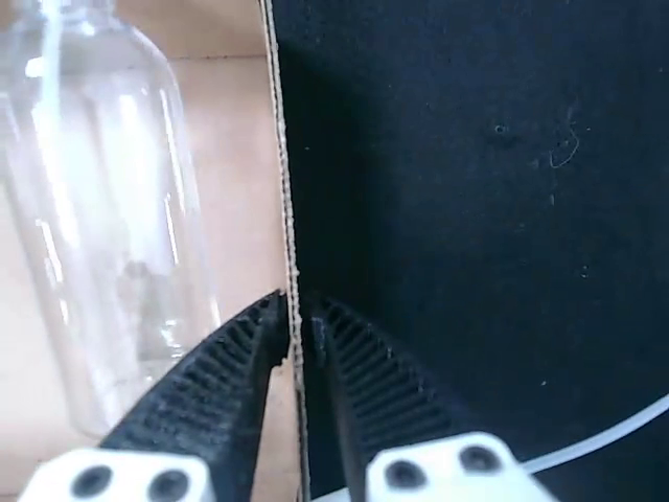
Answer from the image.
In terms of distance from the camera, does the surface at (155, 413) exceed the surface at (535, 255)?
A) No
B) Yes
A)
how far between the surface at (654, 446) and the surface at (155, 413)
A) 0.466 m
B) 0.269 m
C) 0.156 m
C)
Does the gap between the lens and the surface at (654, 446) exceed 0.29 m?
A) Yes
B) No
B)
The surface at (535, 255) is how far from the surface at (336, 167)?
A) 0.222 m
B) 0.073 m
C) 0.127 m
B)
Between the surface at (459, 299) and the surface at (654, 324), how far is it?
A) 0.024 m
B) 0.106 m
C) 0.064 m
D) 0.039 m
C)
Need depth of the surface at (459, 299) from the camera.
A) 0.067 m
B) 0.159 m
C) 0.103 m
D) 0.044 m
B)
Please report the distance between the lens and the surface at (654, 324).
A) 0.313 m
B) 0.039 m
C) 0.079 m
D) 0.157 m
D)
